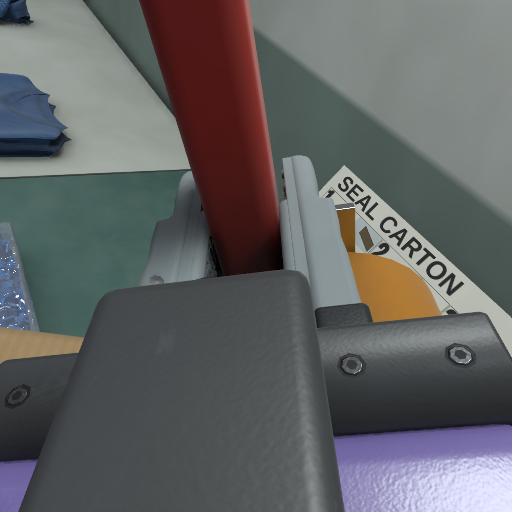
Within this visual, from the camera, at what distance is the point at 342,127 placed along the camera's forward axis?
0.613 metres

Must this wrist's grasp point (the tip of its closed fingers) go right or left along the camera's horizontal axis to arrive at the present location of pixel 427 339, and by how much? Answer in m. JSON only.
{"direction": "right", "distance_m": 0.032}

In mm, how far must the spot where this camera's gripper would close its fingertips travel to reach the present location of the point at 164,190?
686

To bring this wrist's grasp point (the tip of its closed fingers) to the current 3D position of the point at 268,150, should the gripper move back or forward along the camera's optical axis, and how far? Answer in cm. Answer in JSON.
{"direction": "back", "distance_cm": 4.9}

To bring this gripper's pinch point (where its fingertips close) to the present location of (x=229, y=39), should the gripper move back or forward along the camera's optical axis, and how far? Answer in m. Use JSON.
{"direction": "back", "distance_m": 0.072}

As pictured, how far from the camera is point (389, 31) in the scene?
0.523 metres

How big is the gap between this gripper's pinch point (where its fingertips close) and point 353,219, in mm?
45

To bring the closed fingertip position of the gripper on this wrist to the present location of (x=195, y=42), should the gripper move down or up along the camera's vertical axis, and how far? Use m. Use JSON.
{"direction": "up", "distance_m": 0.021}

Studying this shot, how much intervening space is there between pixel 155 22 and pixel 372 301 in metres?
0.119

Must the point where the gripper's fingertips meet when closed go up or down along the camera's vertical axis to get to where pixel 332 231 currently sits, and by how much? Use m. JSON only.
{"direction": "down", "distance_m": 0.017}

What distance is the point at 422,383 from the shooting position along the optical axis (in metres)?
0.064

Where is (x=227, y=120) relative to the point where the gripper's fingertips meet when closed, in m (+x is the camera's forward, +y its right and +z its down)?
(-0.061, -0.005, -0.008)

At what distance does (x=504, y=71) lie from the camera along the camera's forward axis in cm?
42.2

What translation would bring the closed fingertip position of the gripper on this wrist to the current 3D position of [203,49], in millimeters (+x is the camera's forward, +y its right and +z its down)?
(-71, -9, -20)

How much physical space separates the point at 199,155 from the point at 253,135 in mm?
15

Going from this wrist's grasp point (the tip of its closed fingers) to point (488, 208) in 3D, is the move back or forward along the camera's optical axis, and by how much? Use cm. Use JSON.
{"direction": "forward", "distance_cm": 30.1}

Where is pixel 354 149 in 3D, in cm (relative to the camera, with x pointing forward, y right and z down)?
(60.1, 14.8, -16.0)

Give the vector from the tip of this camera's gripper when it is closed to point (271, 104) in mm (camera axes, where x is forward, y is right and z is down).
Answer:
(586, 31, -257)

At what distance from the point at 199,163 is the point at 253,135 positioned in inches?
0.62

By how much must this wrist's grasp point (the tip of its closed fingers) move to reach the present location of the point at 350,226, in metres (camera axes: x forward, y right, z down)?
(0.014, 0.042, 0.012)
